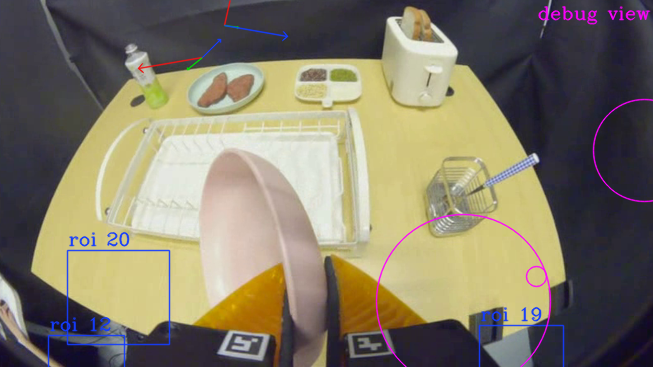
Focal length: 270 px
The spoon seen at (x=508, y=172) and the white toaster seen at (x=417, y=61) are 31 centimetres apart.
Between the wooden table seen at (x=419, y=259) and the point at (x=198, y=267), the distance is 33 centimetres.
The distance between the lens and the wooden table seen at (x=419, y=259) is 36 centimetres.
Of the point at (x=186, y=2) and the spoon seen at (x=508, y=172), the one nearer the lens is the spoon seen at (x=508, y=172).
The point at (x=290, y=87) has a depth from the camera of 62 centimetres.
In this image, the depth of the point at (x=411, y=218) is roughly 41 centimetres.
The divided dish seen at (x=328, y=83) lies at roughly 61 centimetres from the camera.
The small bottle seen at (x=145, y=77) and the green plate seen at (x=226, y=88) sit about 22 centimetres from each other.
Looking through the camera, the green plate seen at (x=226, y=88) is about 60 centimetres away.
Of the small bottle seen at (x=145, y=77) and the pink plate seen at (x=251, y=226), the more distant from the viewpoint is the small bottle.
